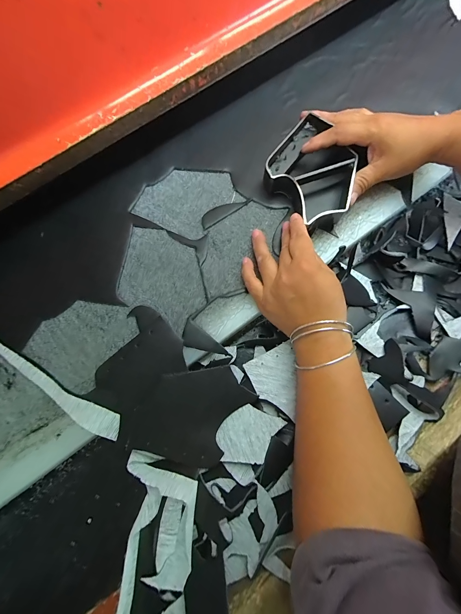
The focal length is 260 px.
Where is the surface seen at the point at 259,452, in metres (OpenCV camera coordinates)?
(0.031, 0.153, 0.277)

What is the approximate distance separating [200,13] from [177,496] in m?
0.498

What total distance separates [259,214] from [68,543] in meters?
0.432

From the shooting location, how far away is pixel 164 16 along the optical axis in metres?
0.265

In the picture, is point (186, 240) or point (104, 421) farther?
point (186, 240)

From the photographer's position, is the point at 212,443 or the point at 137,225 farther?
the point at 137,225

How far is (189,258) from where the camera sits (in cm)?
33.0

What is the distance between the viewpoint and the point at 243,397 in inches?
11.88

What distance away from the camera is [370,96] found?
0.377m

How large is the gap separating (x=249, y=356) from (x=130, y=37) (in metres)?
0.363

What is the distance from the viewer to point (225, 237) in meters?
0.337

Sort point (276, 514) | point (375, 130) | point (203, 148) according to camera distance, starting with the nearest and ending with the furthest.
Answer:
point (276, 514) → point (375, 130) → point (203, 148)

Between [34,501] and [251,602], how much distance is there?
251 mm

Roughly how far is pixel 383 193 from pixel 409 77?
0.198 meters

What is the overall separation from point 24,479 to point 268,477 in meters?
0.258

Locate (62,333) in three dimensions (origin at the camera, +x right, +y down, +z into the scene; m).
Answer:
(-0.198, 0.031, 0.310)

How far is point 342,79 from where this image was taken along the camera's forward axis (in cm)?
38.5

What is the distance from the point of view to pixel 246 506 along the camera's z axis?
0.270 metres

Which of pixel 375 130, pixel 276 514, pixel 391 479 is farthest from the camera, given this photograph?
pixel 375 130

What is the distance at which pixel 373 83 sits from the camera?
0.384 m

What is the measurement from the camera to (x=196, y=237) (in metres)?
0.335

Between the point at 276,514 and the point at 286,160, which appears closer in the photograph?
the point at 276,514

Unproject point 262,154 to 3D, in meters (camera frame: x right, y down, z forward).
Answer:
(0.043, -0.207, 0.357)
